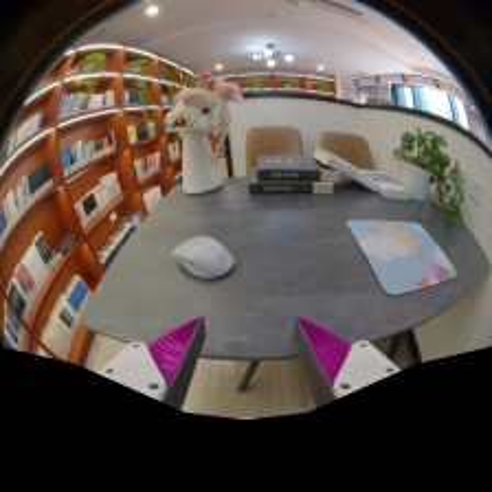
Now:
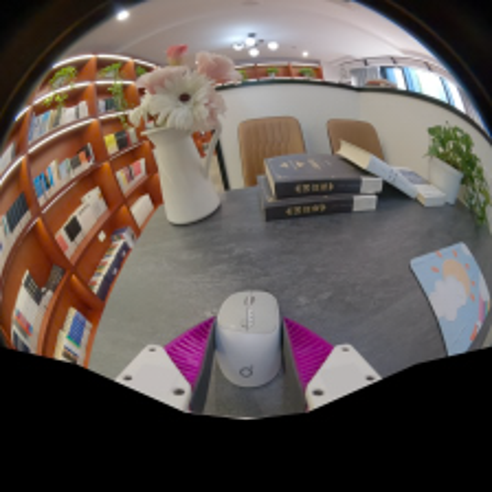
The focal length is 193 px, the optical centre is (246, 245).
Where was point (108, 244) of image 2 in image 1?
[118, 225]
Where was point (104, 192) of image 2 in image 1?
[121, 177]
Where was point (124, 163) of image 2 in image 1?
[141, 154]
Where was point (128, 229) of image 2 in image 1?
[138, 213]
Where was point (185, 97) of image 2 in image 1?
[206, 110]
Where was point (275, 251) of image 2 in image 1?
[251, 208]
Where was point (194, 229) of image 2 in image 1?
[201, 197]
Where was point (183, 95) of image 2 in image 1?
[205, 109]
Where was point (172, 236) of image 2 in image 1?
[185, 200]
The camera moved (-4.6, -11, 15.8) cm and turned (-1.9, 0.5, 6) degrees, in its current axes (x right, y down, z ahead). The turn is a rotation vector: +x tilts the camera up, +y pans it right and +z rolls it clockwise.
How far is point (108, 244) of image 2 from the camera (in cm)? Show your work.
Same point in image 1: (118, 225)
Lens distortion: too large to triangulate
Depth ≈ 146.0 cm
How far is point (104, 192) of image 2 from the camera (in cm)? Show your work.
Same point in image 1: (121, 177)
Lens distortion: too large to triangulate
Depth ≈ 130.5 cm
